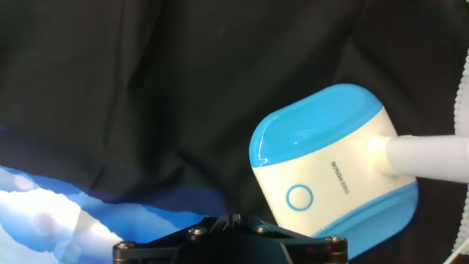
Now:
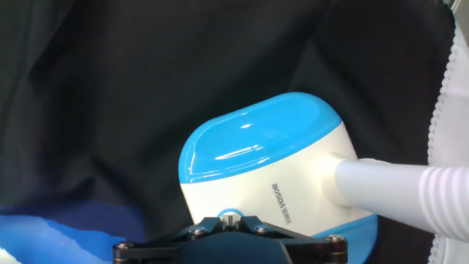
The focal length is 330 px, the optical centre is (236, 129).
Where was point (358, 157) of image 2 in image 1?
[398, 134]
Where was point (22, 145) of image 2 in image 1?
[124, 145]
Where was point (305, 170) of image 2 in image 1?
[357, 149]
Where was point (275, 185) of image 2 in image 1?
[333, 163]
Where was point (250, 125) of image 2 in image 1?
[307, 114]
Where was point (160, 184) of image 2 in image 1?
[234, 169]
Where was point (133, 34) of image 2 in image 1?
[202, 46]
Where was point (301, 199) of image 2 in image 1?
[355, 173]
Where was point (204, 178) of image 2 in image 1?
[272, 162]
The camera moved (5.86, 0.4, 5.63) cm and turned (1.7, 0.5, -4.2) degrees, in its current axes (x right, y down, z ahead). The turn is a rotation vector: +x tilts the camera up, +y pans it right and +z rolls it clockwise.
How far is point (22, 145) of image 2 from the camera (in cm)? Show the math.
Same point in image 1: (124, 145)
Lens distortion: small
Corrected for the turn = (124, 145) rotated by (-1.7, -0.5, 4.2) degrees = (119, 146)
Parallax in x = 119 - 22 = 97 px
Pixels from centre = 119 - 236 = -117 px
Depth = (focal length * move right - pixels from centre * move ahead) / parallax = (330 * 5.86 - (-117) * 5.63) / 97 = (1933.8 - (-658.71)) / 97 = 2592.51 / 97 = 26.7 cm
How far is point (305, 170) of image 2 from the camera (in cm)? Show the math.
Same point in image 1: (357, 149)
Lens distortion: small
Corrected for the turn = (357, 149) rotated by (-1.7, -0.5, 4.2) degrees = (352, 167)
Parallax in x = 352 - 305 = 47 px
Pixels from centre = 352 - 236 = 116 px
Depth = (focal length * move right - pixels from centre * move ahead) / parallax = (330 * 5.86 - 116 * 5.63) / 47 = (1933.8 - 653.08) / 47 = 1280.72 / 47 = 27.2 cm
